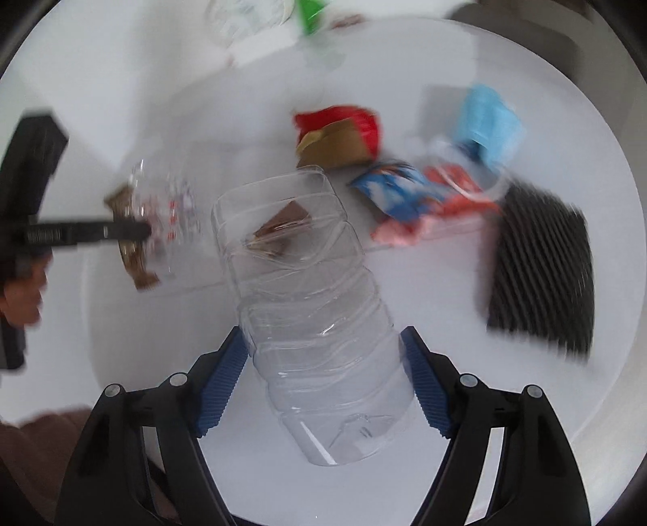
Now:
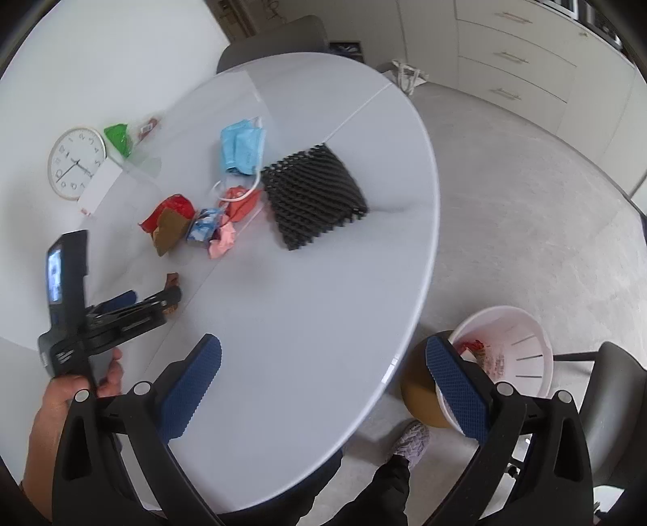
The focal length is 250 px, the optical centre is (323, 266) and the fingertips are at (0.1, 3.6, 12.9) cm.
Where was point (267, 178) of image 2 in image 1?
[513, 199]
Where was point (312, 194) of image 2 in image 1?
[549, 273]
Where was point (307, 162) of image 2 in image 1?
[561, 221]
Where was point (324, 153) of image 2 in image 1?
[580, 229]
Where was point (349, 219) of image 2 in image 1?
[568, 350]
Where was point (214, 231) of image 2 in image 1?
[413, 214]
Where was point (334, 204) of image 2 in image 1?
[563, 312]
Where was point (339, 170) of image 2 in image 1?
[587, 269]
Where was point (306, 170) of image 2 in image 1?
[557, 233]
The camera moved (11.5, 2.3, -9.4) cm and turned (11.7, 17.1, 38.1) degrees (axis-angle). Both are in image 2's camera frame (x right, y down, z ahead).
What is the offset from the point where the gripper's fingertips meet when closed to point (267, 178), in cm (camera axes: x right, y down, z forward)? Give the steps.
Match in image 1: (513, 199)
Lens distortion: too large to triangulate
Estimated depth ≈ 29.3 cm
Right of the camera ≈ -7.0 cm
Down from the camera ≈ -11.0 cm
Offset = (right, down, depth) − fingertips = (-7.0, -11.0, 29.3) − (0.1, 3.6, 12.9) = (-7.1, -14.6, 16.4) cm
Would closing now pinch that exact spot? no
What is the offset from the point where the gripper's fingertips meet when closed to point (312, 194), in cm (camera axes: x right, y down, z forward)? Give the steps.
Match in image 1: (549, 273)
Lens distortion: too large to triangulate
Estimated depth ≈ 26.9 cm
Right of the camera ≈ -1.2 cm
Down from the camera ≈ -8.0 cm
Offset = (right, down, depth) − fingertips = (-1.2, -8.0, 26.9) − (0.1, 3.6, 12.9) = (-1.3, -11.6, 14.0) cm
Would closing now pinch that exact spot? no
